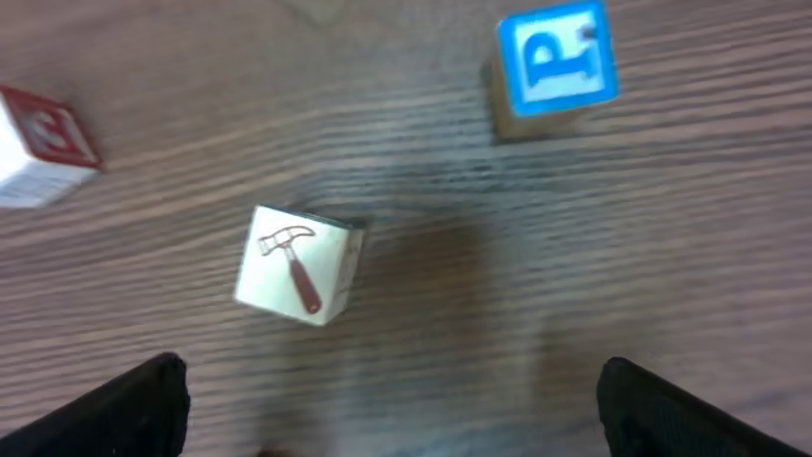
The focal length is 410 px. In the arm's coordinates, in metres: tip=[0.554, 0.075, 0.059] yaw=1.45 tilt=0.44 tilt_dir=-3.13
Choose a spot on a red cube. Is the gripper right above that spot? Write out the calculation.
Red cube: pixel (48, 158)
Spot straight below the gripper: (412, 322)
Error right in the image ≈ -0.123 m
Error up in the image ≈ 0.059 m
Image right, in the arm's axes = (cos(yaw), sin(yaw)) = (cos(1.45), sin(1.45)) = (0.121, 0.993)
Image up, in the arm's axes = (-sin(yaw), cos(yaw)) = (-0.993, 0.121)
Move = error right · image right + error up · image up = -0.123 · (0.121, 0.993) + 0.059 · (-0.993, 0.121) = (-0.073, -0.115) m
Target = tip + move = (0.554, 0.075) + (-0.073, -0.115) = (0.481, -0.040) m
Distance to move = √((-0.073)² + (-0.115)²) = 0.136 m
Lined up (within 0.02 m)? 0.136 ≥ 0.02, so no
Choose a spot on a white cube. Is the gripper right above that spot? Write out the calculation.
White cube: pixel (302, 246)
Spot straight below the gripper: (412, 322)
Error right in the image ≈ -0.031 m
Error up in the image ≈ 0.030 m
Image right, in the arm's axes = (cos(yaw), sin(yaw)) = (cos(1.45), sin(1.45)) = (0.121, 0.993)
Image up, in the arm's axes = (-sin(yaw), cos(yaw)) = (-0.993, 0.121)
Move = error right · image right + error up · image up = -0.031 · (0.121, 0.993) + 0.030 · (-0.993, 0.121) = (-0.034, -0.027) m
Target = tip + move = (0.554, 0.075) + (-0.034, -0.027) = (0.520, 0.048) m
Distance to move = √((-0.034)² + (-0.027)²) = 0.043 m
Lined up (within 0.02 m)? 0.043 ≥ 0.02, so no
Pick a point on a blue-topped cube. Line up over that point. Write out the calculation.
Blue-topped cube: pixel (556, 78)
Spot straight below the gripper: (412, 322)
Error right in the image ≈ 0.043 m
Error up in the image ≈ 0.078 m
Image right, in the arm's axes = (cos(yaw), sin(yaw)) = (cos(1.45), sin(1.45)) = (0.121, 0.993)
Image up, in the arm's axes = (-sin(yaw), cos(yaw)) = (-0.993, 0.121)
Move = error right · image right + error up · image up = 0.043 · (0.121, 0.993) + 0.078 · (-0.993, 0.121) = (-0.072, 0.052) m
Target = tip + move = (0.554, 0.075) + (-0.072, 0.052) = (0.482, 0.127) m
Distance to move = √((-0.072)² + 0.052²) = 0.089 m
Lined up before the move (within 0.02 m)? 0.089 ≥ 0.02, so no
